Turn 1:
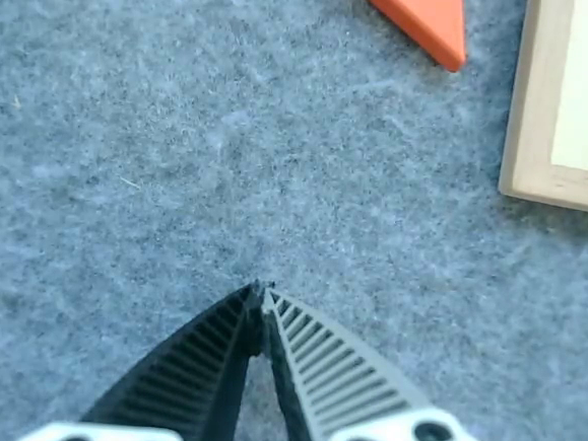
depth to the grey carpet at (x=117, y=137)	133mm
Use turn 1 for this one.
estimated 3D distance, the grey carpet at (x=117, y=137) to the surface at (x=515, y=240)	118mm
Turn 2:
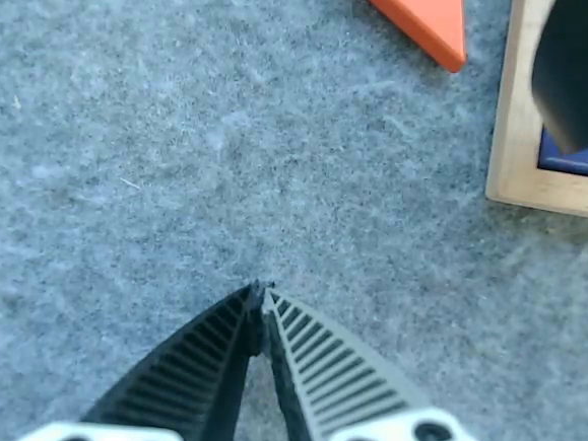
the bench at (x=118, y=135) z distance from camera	133mm
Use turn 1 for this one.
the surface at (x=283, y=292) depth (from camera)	129mm
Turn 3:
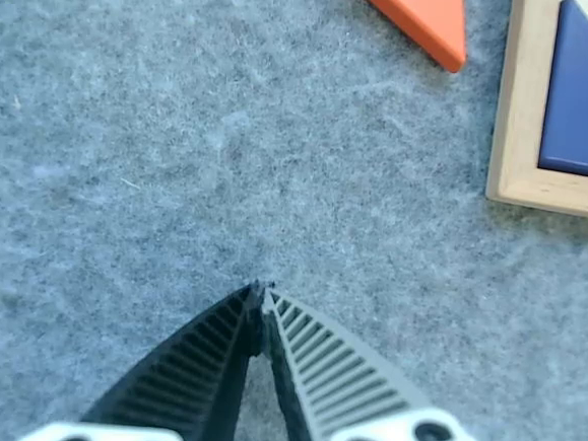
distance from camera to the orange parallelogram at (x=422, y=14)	126mm
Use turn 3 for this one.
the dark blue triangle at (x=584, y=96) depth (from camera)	124mm
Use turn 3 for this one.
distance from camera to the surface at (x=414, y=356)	128mm
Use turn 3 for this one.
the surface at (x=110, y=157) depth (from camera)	133mm
